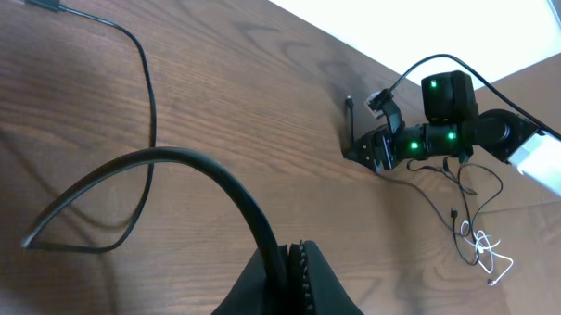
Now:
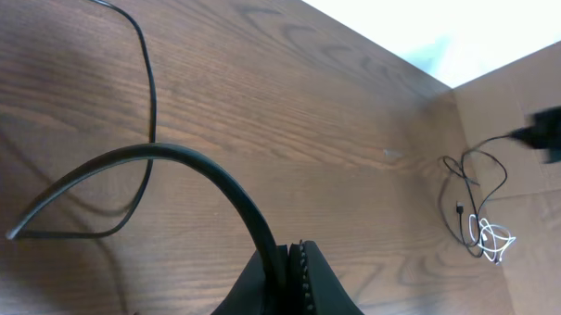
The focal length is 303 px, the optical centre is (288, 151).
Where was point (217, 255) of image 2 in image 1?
[215, 270]
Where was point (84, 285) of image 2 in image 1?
[82, 303]
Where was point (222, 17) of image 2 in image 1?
[221, 34]
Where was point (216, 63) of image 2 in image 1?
[215, 79]
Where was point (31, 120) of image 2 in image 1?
[33, 138]
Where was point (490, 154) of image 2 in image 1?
[487, 167]
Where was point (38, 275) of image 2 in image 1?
[36, 293]
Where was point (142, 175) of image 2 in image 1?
[141, 190]
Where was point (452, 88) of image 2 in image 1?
hidden
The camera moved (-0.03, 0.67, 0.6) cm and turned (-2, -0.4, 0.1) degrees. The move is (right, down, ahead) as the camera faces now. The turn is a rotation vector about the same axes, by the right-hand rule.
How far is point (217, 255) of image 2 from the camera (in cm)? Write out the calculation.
Match in image 1: (215, 270)
Lens distortion: small
Without the rotation = (215, 270) rotated by (2, 0.4, -0.1) degrees = (218, 258)
Shift in y = 258 − 255 = 3 px, too small to triangulate
Depth ≈ 35.6 cm
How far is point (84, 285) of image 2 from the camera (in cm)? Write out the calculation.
Match in image 1: (82, 303)
Lens distortion: small
Without the rotation = (82, 303) rotated by (2, 0.4, -0.1) degrees = (89, 290)
Shift in x = 89 − 84 = 5 px, too small to triangulate
Depth ≈ 26.9 cm
